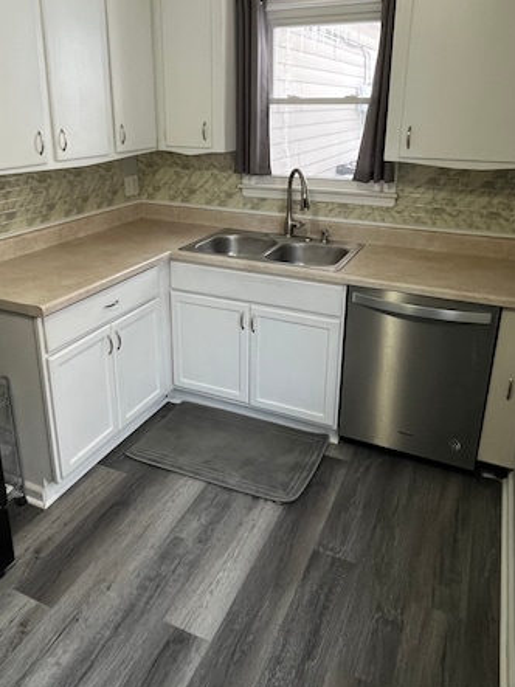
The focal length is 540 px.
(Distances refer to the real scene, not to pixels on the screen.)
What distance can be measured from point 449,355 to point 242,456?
3.49 feet

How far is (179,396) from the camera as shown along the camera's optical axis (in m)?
3.09

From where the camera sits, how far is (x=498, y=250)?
2.61 metres

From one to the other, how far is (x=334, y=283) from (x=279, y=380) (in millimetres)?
610

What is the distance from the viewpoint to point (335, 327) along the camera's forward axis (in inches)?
99.0

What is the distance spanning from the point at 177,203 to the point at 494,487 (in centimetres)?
229

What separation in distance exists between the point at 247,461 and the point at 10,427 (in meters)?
1.06

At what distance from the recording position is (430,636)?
6.14 ft

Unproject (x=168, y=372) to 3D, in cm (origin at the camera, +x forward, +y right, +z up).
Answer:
(297, -49, -13)

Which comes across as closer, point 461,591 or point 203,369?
point 461,591

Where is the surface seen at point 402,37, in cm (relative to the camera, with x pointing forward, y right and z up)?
(221, 63, 134)

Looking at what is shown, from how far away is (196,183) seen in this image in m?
3.18

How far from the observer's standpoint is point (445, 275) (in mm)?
2391

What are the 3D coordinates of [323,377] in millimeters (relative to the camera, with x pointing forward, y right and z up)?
(2651, 314, -141)

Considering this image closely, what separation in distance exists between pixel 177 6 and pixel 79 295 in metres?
1.64

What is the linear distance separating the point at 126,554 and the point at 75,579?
0.63 ft

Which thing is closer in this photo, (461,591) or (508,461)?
(461,591)

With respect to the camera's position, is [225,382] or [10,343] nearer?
[10,343]

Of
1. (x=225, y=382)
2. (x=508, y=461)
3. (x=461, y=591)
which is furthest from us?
(x=225, y=382)

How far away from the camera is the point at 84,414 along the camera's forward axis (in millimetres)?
2377

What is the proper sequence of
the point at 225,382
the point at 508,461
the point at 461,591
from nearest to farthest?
1. the point at 461,591
2. the point at 508,461
3. the point at 225,382

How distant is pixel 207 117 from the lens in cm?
276

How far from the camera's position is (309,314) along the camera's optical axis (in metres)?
2.54
